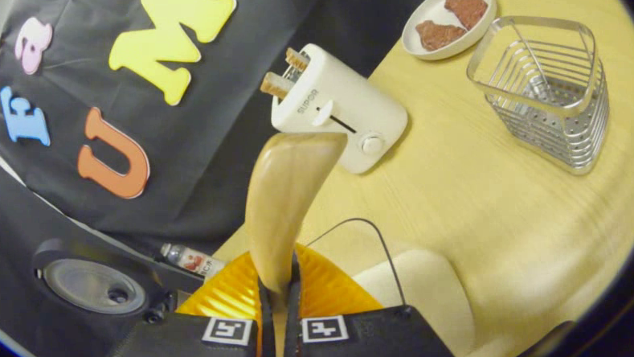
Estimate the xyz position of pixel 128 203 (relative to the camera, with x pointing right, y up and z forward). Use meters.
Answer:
(-0.616, -0.120, 0.684)

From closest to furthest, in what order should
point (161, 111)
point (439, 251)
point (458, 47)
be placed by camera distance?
point (439, 251) < point (458, 47) < point (161, 111)

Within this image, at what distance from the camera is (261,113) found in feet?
2.023

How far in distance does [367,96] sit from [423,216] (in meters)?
0.174

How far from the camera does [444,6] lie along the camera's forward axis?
0.346 metres

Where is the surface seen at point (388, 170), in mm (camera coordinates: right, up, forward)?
(104, 10, 362)

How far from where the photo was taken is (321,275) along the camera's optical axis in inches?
4.39

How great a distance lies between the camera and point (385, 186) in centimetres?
35.3

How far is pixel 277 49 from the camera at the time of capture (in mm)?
528

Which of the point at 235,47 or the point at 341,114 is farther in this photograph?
the point at 235,47

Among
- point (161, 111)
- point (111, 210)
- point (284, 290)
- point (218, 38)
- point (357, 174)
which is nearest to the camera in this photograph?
point (284, 290)

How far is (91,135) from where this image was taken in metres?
0.560

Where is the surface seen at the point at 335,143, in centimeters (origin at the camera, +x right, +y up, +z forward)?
(0.6, 1.3, 8.6)

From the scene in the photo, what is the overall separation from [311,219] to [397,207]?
198 mm

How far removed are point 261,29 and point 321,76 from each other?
1.194 ft

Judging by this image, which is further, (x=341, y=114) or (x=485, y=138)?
(x=341, y=114)

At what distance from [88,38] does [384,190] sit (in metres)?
0.902

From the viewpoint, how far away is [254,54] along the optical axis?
53.1cm

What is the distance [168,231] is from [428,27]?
0.967 meters

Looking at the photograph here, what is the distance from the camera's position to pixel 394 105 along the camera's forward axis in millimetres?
321

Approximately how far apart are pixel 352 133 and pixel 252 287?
26.3cm

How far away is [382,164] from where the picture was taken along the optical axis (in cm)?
38.2

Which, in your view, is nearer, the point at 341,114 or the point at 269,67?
the point at 341,114
